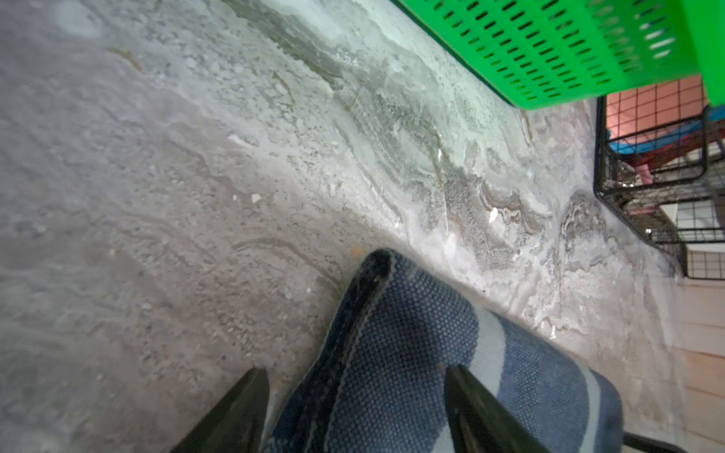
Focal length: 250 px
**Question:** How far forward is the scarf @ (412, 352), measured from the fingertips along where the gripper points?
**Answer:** 0.008 m

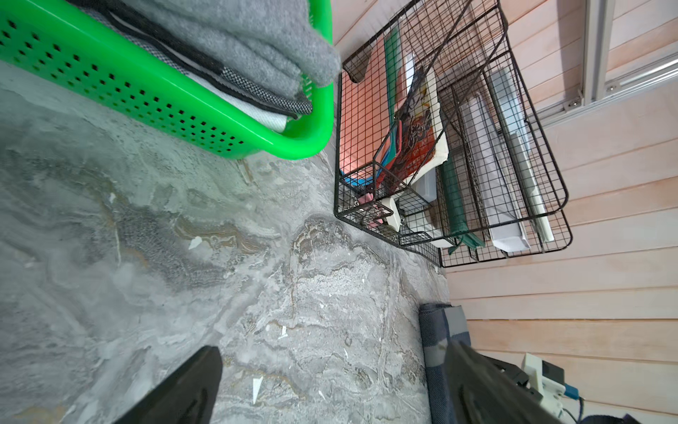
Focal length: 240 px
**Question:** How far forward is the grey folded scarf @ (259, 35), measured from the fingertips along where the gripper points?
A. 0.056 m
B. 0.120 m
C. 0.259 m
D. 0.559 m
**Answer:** B

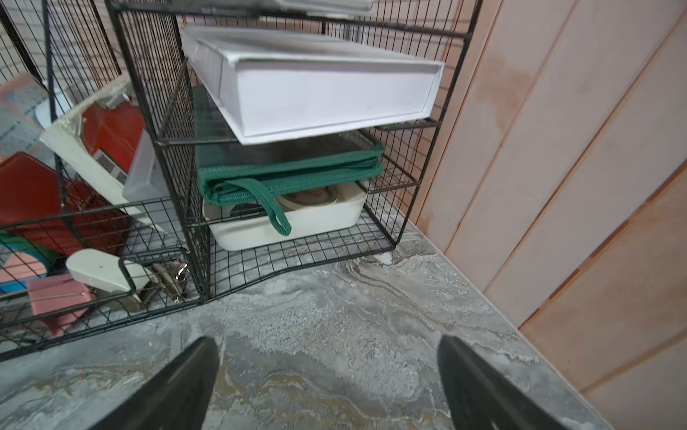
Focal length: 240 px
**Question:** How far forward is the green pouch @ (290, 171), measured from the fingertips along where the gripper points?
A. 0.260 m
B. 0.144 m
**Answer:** B

